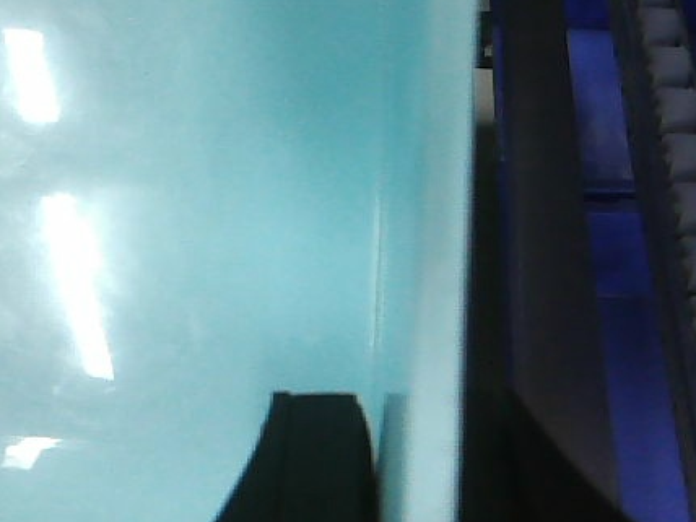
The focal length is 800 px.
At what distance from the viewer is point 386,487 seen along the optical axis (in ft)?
0.283

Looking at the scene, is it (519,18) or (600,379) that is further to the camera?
(519,18)

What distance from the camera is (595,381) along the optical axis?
32.5 cm

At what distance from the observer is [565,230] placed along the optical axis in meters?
0.372

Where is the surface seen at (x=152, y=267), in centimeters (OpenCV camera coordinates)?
(-4.4, 0.1, 18.3)

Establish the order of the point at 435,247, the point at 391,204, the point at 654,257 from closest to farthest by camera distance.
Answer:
the point at 435,247 → the point at 391,204 → the point at 654,257

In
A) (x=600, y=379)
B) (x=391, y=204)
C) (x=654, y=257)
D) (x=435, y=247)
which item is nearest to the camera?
(x=435, y=247)

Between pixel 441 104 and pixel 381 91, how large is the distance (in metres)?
0.093

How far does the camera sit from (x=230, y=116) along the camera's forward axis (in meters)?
0.177

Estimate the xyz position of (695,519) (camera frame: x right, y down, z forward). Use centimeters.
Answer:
(15.1, 11.3, 35.1)

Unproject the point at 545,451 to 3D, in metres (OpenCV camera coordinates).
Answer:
(0.021, 0.020, 0.087)

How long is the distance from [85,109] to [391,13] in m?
0.071

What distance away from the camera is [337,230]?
0.181 m

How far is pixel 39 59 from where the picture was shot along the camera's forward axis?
0.589ft

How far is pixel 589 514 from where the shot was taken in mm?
77

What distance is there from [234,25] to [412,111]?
0.097 metres

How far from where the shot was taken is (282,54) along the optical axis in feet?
0.574

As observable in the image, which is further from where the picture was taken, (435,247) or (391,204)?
(391,204)

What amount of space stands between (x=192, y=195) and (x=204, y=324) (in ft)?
0.096

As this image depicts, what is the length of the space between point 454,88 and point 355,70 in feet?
0.303

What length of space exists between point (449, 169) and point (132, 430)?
0.409ft

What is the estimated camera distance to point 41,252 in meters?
0.186

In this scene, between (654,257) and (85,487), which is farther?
(654,257)
